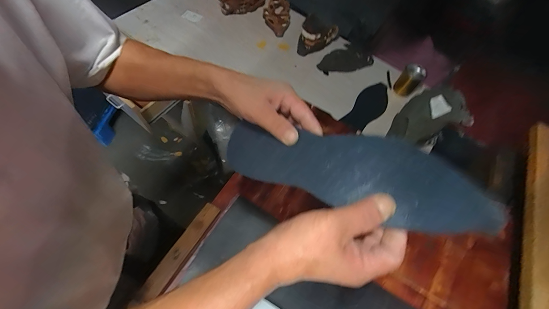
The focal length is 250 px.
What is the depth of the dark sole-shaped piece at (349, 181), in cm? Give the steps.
Edge pixels: (235, 128), (507, 222)
Real size ≈ 33.2 cm
Size in pixels = √((507 - 235)² + (222 - 128)²) = 288 px
Distance from the camera = focal length × real size / size in pixels = 250 × 33.2 / 288 = 28.8 cm
